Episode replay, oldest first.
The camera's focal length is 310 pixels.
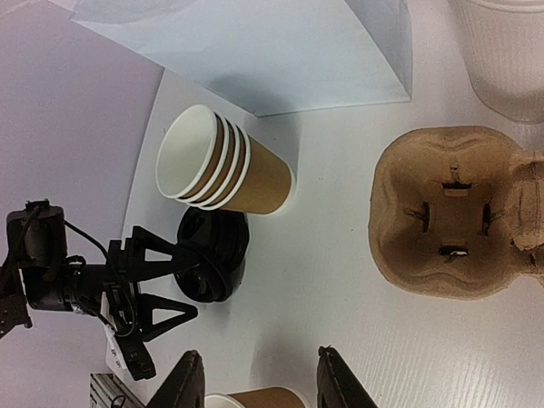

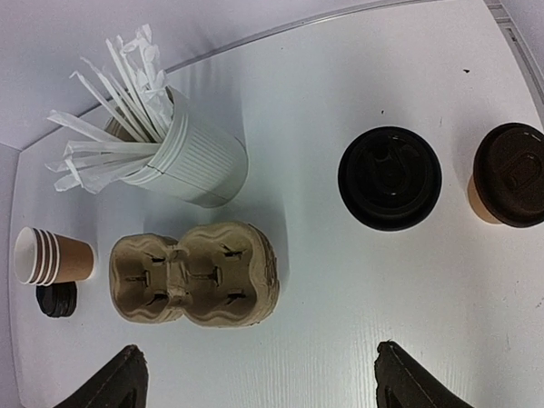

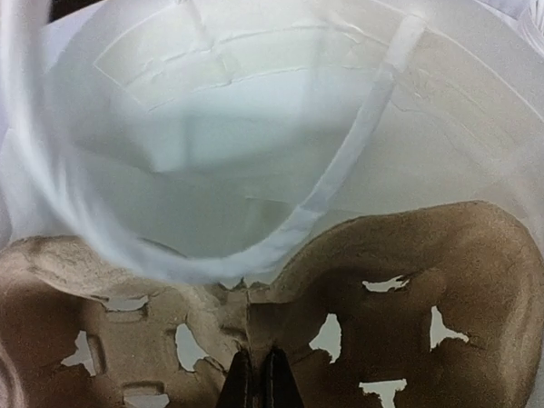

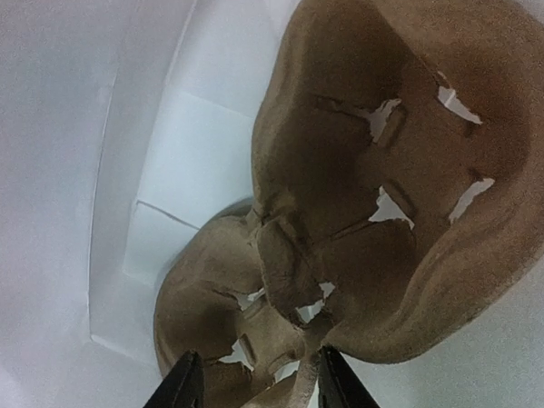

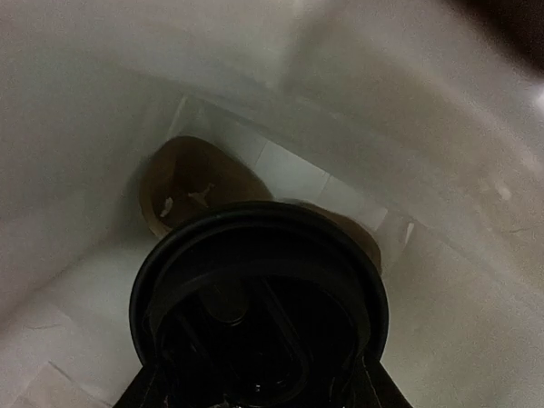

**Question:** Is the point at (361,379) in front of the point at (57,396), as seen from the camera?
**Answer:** yes

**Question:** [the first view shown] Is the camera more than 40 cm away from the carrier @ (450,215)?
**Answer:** no

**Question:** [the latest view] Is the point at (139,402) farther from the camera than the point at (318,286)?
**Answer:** no

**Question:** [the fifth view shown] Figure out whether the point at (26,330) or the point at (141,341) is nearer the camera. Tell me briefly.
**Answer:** Going with the point at (141,341).

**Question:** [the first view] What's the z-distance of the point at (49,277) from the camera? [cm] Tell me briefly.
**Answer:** 27 cm.

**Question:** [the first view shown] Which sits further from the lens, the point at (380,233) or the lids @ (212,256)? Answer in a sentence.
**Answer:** The lids @ (212,256) are further.

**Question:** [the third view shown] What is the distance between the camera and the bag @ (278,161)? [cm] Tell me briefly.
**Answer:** Close to 17 cm.

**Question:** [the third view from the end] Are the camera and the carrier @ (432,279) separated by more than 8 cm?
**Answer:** yes

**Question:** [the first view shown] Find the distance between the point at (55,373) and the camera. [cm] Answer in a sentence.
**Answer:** It's 48 cm away.

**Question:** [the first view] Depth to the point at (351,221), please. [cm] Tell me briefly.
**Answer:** Estimated at 29 cm.

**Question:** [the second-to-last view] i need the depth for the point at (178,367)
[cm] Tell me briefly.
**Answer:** 8 cm from the camera.

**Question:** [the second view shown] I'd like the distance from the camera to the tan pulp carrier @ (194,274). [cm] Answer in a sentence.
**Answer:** It's about 33 cm away.

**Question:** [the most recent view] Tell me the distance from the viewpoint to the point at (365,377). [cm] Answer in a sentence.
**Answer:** Its depth is about 7 cm.

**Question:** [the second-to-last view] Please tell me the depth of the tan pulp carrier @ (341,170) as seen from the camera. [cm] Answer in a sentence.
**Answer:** It's 12 cm away.

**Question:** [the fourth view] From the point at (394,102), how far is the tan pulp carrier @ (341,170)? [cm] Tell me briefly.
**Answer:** approx 3 cm

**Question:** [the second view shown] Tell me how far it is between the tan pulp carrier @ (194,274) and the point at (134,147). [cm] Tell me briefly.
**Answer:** Roughly 15 cm.

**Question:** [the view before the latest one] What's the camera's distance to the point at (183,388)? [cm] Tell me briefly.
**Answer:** Somewhere near 7 cm.

